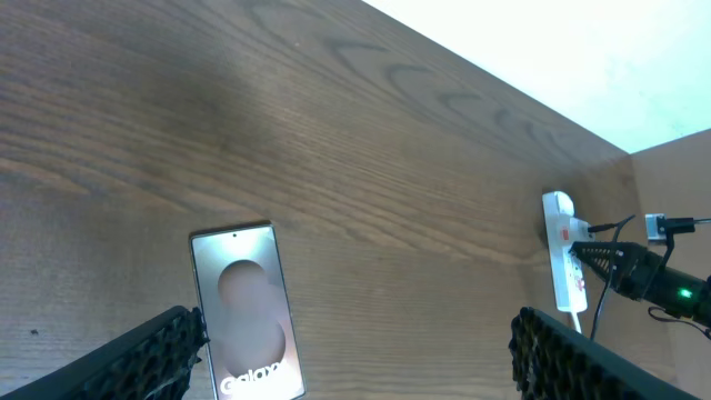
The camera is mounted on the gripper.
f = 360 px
Q1. In the left-right direction, how far is the phone at (252,355) from the fingers, in millimetres?
A1. 94 left

Q2. How should the TCP move vertically in its camera image, up or down, to point straight at the phone at (252,355)?
A2. down

Q3. What's the along-axis gap between the gripper tips and the phone at (252,355), in millimetres?
A3. 156

